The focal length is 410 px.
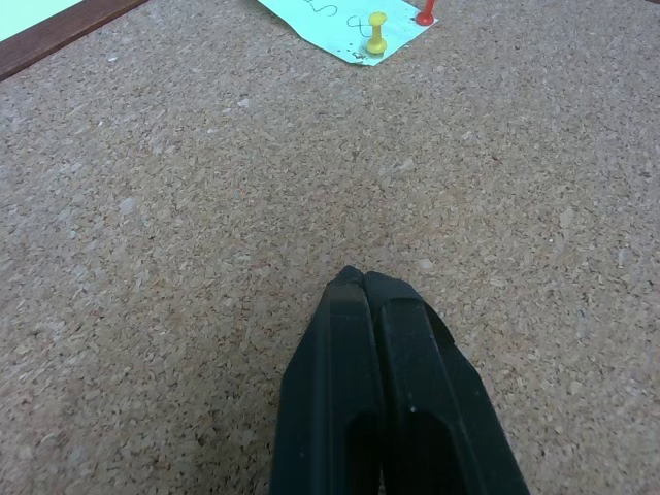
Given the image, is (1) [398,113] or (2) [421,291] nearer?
(2) [421,291]

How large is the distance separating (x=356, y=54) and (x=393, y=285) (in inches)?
4.12

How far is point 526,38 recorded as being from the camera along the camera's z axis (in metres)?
0.164

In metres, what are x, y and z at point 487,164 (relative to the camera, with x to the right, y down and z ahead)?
(0.050, -0.027, 0.128)

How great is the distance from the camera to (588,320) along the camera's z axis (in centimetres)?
10.2

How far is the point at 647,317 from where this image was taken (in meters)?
0.102

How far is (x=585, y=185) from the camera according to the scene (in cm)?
12.4

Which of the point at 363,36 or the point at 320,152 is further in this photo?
the point at 363,36

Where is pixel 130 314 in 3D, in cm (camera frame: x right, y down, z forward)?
(-5.0, 1.6, 10.1)

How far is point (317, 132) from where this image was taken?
134 mm

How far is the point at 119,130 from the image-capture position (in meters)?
0.133

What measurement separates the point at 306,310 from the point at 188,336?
1.17 inches

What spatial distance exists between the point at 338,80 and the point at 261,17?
5.3 cm

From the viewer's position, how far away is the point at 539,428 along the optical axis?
8.9 cm

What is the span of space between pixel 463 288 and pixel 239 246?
2.40 inches

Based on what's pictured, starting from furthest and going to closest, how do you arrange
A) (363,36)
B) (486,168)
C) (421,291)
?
(363,36) → (486,168) → (421,291)

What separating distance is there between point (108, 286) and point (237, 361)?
41mm

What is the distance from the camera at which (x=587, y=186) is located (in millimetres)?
124

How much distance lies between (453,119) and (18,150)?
0.144 m

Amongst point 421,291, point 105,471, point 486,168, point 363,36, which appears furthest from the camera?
point 363,36

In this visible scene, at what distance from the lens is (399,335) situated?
67mm

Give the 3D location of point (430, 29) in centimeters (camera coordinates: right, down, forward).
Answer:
(4.2, -9.1, 16.6)

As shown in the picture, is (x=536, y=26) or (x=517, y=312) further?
(x=536, y=26)
